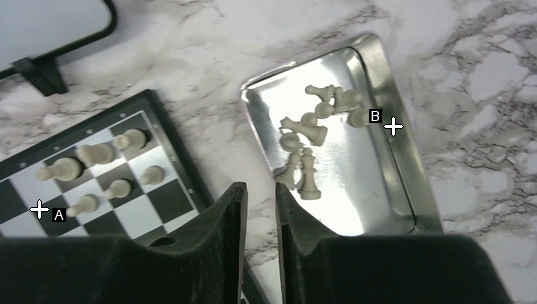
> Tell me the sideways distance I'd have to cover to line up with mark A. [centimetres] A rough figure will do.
Taken left-right from the claw, mark A is located 20 cm to the left.
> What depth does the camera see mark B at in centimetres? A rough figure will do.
The range from the camera to mark B is 25 cm.
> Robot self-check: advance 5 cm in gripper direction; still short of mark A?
no
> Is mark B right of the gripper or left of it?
Aligning the TCP with mark B requires a shift to the right.
